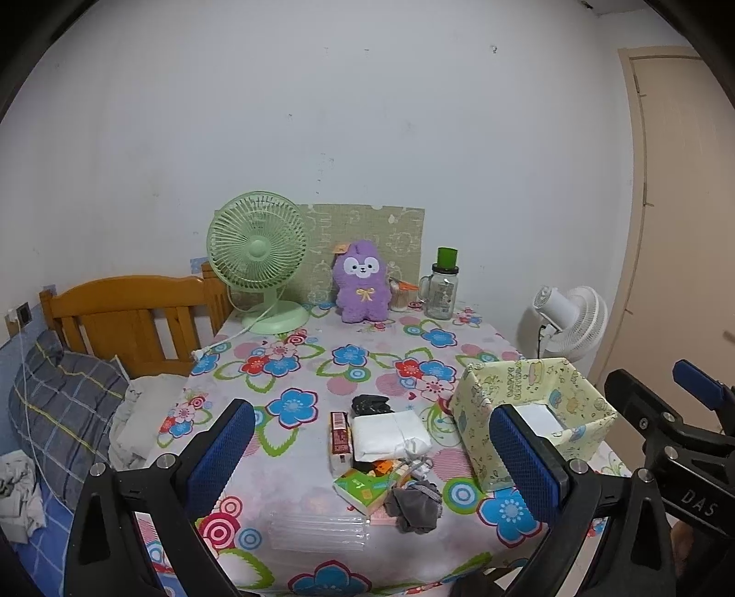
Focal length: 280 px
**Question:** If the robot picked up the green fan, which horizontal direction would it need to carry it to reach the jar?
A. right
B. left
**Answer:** A

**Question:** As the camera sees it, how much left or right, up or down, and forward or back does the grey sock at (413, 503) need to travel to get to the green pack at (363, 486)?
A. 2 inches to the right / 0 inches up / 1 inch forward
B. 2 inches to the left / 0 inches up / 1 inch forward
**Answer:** B

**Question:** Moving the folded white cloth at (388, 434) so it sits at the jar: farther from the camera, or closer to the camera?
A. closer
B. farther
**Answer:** B

